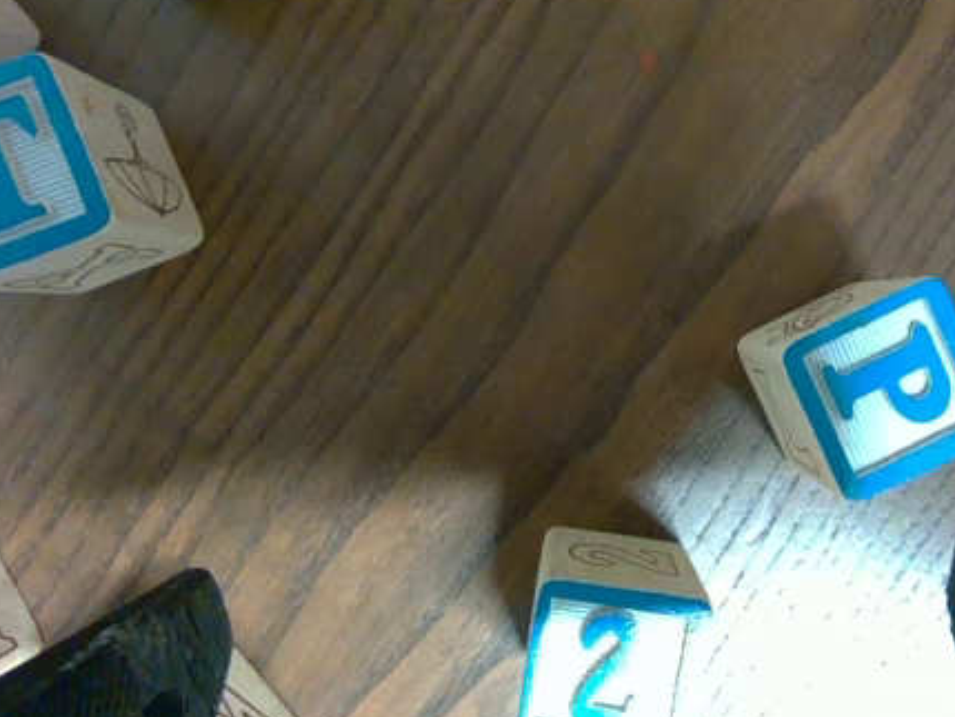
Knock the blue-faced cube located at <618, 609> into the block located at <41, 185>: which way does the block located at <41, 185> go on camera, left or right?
left
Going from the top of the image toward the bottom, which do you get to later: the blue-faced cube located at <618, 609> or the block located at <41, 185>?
the blue-faced cube
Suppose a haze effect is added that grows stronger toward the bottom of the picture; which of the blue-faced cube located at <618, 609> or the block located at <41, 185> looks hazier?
the blue-faced cube
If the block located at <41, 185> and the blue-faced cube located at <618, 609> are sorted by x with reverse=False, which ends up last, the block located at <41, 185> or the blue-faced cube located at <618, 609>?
the blue-faced cube
